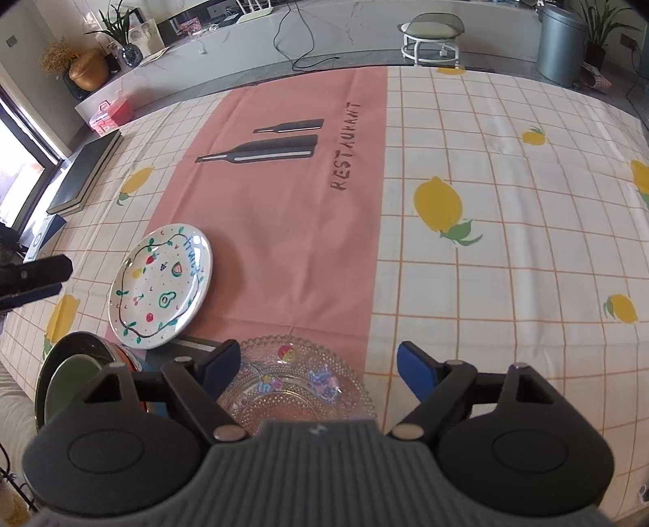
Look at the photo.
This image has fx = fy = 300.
1. Which of pixel (307, 477) and pixel (155, 182) is at the front, depth-wise? Format: JSON
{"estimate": "pixel (307, 477)"}
2. Can you tell how far pixel (222, 273) is from the camera? Answer in mm. Format: JSON
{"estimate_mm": 282}
3. How far is pixel (547, 142) from me, looking through this camera? Answer in mm. Format: JSON
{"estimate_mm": 271}
4. Judging from the image, how far is pixel (119, 137) from pixel (222, 273)? Answer in mm. Format: JSON
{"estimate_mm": 502}
5. Please give distance of pixel (441, 330) from pixel (547, 142). Answer in mm. Format: JSON
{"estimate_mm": 285}
6. Which has more distance from the camera: pixel (119, 171) or pixel (441, 330)? Format: JSON
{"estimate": "pixel (119, 171)"}
